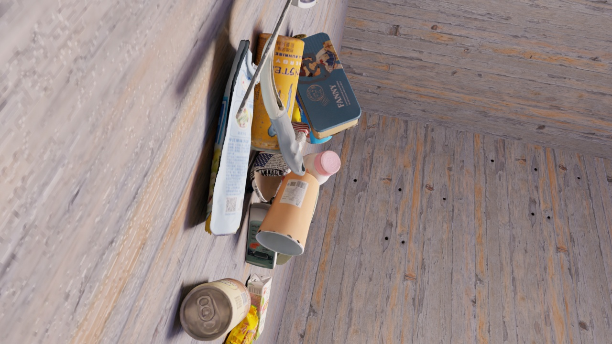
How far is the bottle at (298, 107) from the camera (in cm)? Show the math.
Opposite edges: (293, 35), (320, 144)
True size across the line of sight ≈ 22.0 cm
Size in pixels = √((320 - 293)² + (144 - 35)²) = 112 px
Focal length ≈ 440 px
Distance from the camera = focal length × true size / size in pixels = 440 × 22.0 / 112 = 86.4 cm
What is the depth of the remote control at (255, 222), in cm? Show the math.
Opposite edges: (264, 203), (259, 266)
True size across the line of sight ≈ 11.3 cm
Size in pixels = √((264 - 259)² + (266 - 203)²) = 63 px
Distance from the camera = focal length × true size / size in pixels = 440 × 11.3 / 63 = 78.9 cm
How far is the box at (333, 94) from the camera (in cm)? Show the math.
Opposite edges: (300, 38), (340, 132)
True size across the line of sight ≈ 17.3 cm
Size in pixels = √((340 - 300)² + (132 - 38)²) = 102 px
Distance from the camera = focal length × true size / size in pixels = 440 × 17.3 / 102 = 74.6 cm
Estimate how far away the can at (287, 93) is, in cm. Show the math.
Opposite edges: (281, 35), (267, 151)
True size across the line of sight ≈ 15.3 cm
Size in pixels = √((281 - 267)² + (151 - 35)²) = 117 px
Distance from the camera = focal length × true size / size in pixels = 440 × 15.3 / 117 = 57.5 cm
